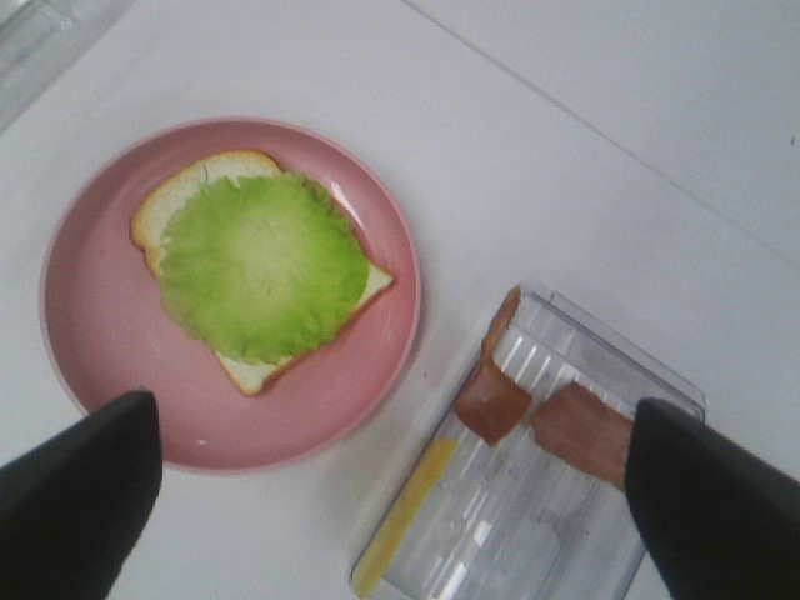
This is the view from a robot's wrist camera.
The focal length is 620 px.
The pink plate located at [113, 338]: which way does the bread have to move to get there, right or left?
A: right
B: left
B
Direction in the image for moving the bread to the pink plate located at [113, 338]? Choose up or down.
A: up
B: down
B
